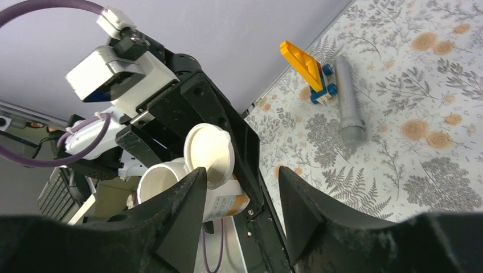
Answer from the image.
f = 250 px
Tell me where the grey cylinder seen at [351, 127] is, measured from the fingertips: x, y, z in millimetres, camera axes x right, y down, z forward. (209, -41, 326)
